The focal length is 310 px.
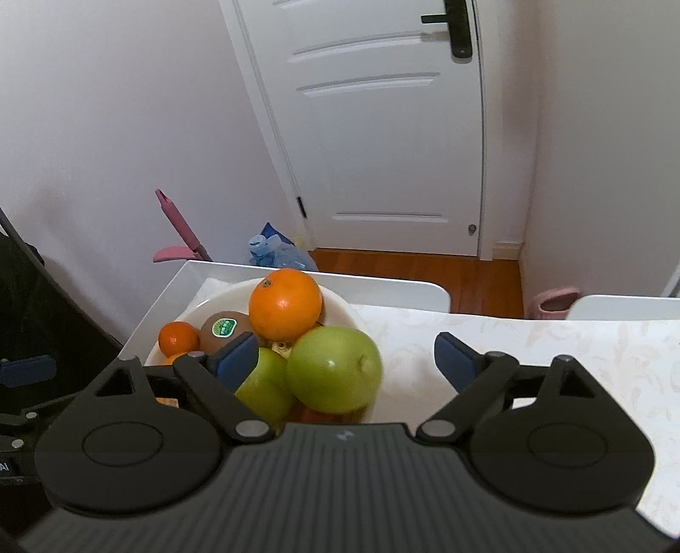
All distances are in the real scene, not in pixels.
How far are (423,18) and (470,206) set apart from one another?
69.4 cm

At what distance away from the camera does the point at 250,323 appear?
0.743 feet

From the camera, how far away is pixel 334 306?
242 millimetres

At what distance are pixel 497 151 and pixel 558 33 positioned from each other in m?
0.496

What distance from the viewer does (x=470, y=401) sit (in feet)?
0.216

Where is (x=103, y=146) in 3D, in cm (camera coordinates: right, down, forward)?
(-56.0, -26.9, 54.8)

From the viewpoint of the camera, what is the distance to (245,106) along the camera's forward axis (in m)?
1.019

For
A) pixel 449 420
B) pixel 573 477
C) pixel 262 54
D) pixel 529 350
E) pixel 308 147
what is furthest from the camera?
pixel 308 147

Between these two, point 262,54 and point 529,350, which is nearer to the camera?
point 529,350

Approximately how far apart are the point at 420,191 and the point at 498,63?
56.0 cm

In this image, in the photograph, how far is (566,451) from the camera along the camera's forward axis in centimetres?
4.1

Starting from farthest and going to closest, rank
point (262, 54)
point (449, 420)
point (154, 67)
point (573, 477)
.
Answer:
point (262, 54)
point (154, 67)
point (449, 420)
point (573, 477)

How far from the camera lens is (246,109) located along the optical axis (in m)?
1.031

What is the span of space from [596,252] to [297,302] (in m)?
0.551

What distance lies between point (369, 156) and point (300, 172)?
0.300m

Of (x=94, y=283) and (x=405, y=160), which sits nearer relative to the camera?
(x=94, y=283)

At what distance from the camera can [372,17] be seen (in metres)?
0.742

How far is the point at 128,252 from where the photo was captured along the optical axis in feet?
2.171

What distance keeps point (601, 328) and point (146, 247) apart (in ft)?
2.941

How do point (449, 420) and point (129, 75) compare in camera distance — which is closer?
point (449, 420)

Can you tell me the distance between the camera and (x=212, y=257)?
966 millimetres

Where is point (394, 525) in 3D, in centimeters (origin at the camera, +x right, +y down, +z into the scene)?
(0.7, 3.8, 3.3)

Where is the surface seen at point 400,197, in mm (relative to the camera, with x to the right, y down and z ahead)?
(218, -247, 1191)
